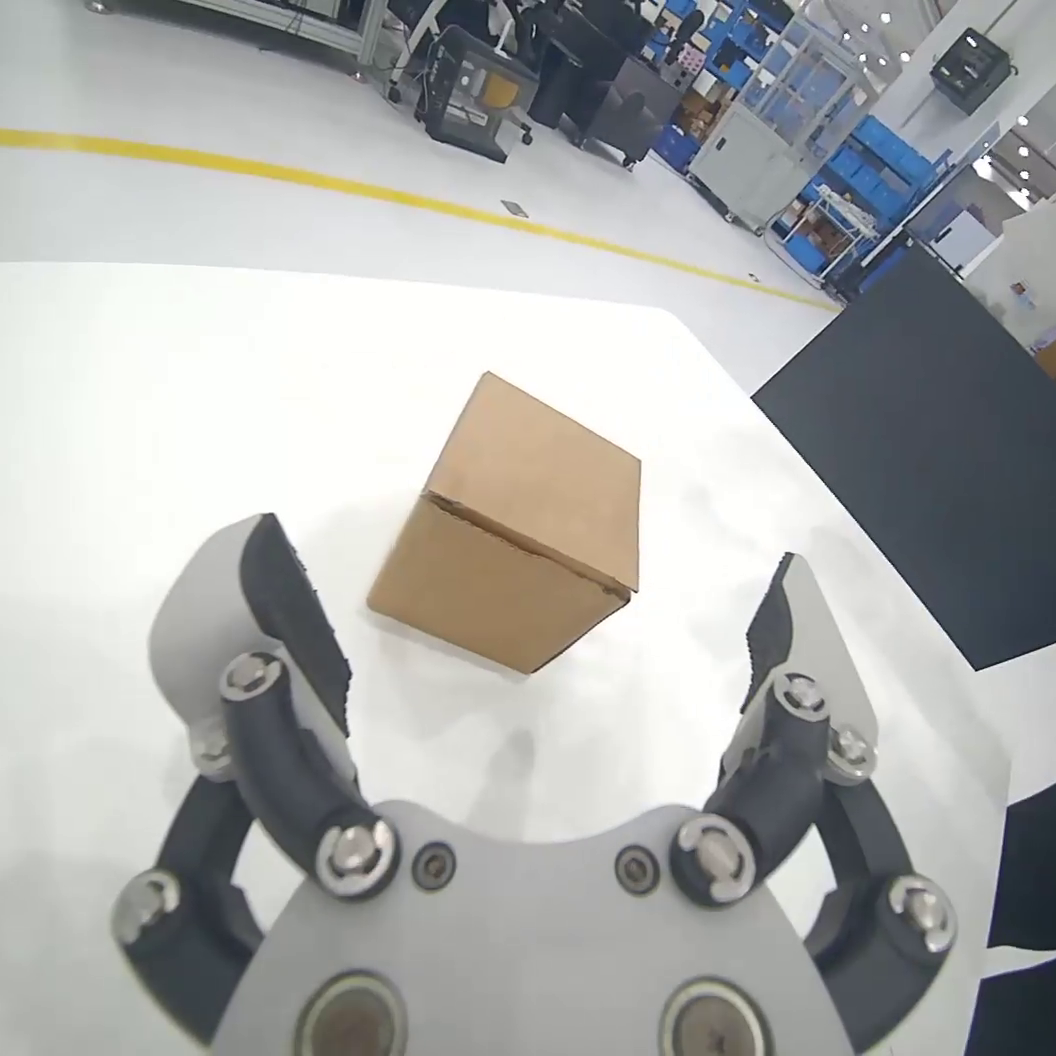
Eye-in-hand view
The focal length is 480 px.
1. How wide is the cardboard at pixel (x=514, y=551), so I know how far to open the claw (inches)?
3.2 in
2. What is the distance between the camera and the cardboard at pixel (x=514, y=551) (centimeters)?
16.5 cm
